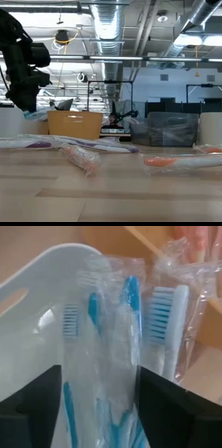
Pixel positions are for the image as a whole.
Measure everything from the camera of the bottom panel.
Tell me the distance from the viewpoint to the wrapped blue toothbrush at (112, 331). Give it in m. ~0.096 m.
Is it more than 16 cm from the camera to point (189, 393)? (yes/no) No.
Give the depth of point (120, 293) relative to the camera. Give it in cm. ~9.8 cm.
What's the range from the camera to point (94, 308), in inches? ~3.8 in.
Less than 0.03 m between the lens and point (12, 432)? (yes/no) No.
